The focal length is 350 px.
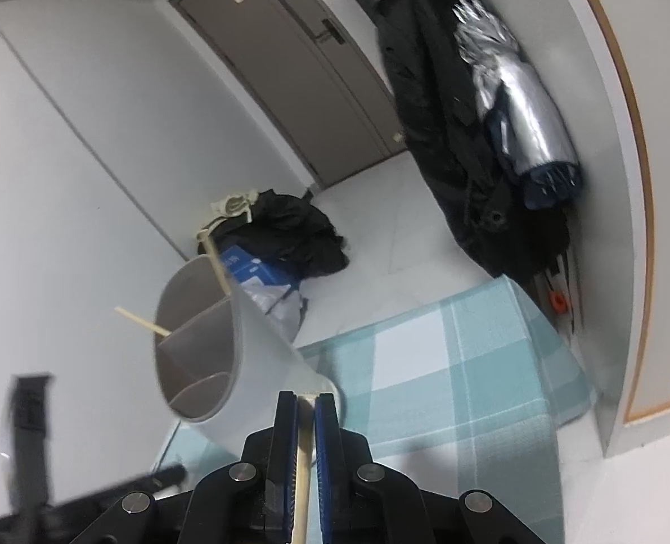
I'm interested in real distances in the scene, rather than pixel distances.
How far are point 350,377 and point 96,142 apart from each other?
147.2 centimetres

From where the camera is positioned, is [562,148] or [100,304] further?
[100,304]

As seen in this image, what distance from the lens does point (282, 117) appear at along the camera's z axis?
235.4 cm

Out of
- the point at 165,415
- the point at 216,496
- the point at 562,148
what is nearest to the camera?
the point at 216,496

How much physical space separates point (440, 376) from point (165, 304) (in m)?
0.24

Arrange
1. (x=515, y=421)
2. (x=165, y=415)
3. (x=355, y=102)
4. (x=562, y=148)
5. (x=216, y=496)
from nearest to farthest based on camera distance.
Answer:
(x=216, y=496), (x=515, y=421), (x=562, y=148), (x=165, y=415), (x=355, y=102)

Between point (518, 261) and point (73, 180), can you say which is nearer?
point (518, 261)

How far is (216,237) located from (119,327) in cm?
53.2

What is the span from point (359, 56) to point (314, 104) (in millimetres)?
486

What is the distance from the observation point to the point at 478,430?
203 mm

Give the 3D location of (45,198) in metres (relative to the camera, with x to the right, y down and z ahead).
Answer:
(-1.009, -0.304, 0.893)

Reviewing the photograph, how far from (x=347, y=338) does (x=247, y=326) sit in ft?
0.54

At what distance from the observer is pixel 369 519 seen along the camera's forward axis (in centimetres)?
6.3

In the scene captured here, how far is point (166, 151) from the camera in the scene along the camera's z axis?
1.50 meters

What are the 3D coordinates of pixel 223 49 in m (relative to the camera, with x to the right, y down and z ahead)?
(-0.754, -1.644, 2.049)

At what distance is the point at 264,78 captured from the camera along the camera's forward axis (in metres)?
2.18

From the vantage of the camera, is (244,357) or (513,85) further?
(513,85)

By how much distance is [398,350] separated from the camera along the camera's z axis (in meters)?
0.32

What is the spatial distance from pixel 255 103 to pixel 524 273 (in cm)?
236.0

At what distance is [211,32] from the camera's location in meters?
1.97

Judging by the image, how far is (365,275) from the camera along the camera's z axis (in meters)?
1.32

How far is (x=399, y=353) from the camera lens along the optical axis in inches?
12.27

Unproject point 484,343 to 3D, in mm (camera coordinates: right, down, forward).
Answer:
(123, 55, 261)
